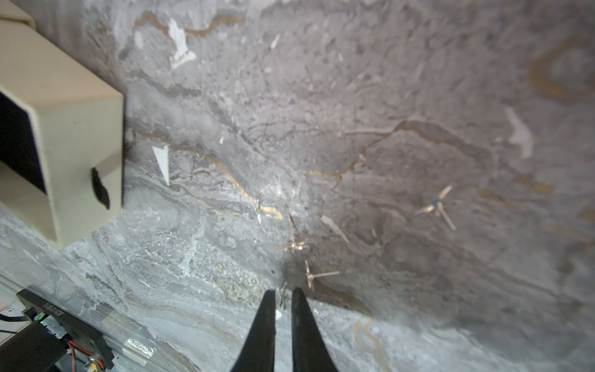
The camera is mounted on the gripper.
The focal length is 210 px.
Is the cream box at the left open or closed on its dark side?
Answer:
It looks open on that side, with a dark hollow inside.
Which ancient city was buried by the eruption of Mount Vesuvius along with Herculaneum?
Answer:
Pompeii.
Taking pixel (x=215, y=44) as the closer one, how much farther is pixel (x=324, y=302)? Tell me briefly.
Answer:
Around 2.9 cm, I think.
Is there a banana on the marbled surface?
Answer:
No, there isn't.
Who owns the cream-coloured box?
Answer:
The photo doesn't show who owns it.
